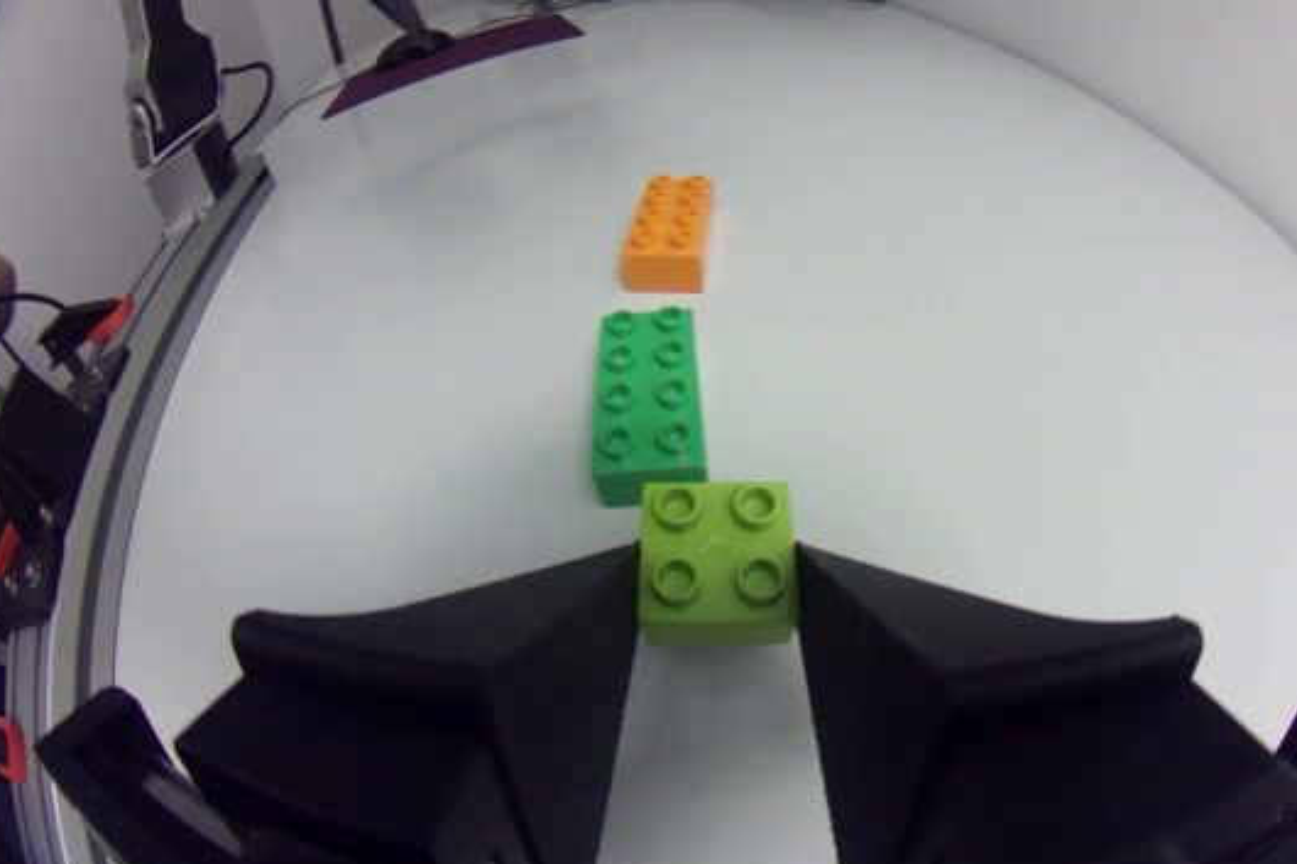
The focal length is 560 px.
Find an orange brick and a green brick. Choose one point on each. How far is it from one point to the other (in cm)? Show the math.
Orange brick: at (669, 228), depth ≈ 21.9 cm
Green brick: at (718, 566), depth ≈ 11.4 cm
Difference across the image ≈ 11.0 cm
Depth difference = 21.9 − 11.4 = 10.5 cm
Distance = √(difference across the image² + depth difference²) = √(11.0² + 10.5²) = 15.2 cm
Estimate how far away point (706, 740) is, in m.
0.12
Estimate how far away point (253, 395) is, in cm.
19.2
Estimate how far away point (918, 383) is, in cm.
19.0
